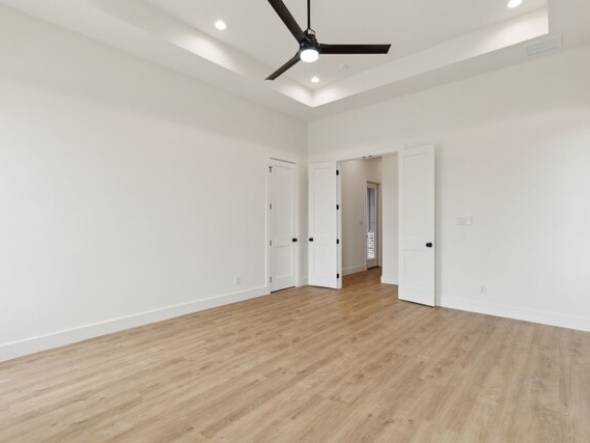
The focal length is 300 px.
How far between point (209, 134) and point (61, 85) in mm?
1831

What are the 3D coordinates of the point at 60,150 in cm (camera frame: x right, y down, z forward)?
(-252, -76, 336)

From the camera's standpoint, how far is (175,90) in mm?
4324

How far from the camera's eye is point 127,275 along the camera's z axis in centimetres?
385

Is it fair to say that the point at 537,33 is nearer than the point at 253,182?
Yes

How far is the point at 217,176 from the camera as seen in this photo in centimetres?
481

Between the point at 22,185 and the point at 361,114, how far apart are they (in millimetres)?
4983

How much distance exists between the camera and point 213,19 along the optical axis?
12.1 feet

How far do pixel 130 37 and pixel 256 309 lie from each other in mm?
3822

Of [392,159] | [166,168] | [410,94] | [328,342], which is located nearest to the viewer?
[328,342]

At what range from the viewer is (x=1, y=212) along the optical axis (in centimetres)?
301

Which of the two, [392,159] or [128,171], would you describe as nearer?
[128,171]

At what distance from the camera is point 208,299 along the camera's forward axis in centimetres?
468

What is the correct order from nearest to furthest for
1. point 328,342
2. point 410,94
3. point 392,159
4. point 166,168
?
point 328,342 < point 166,168 < point 410,94 < point 392,159

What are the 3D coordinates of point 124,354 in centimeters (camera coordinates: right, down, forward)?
(-171, 133, 312)

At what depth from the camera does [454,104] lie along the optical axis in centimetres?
454

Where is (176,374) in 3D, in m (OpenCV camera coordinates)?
(-1.03, 1.33, 2.70)

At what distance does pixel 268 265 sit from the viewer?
5.54 meters

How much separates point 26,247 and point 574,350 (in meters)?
5.64

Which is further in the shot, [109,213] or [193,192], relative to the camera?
[193,192]

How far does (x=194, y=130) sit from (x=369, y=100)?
2.98m

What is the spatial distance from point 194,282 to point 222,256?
1.93ft

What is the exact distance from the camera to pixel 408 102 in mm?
5049
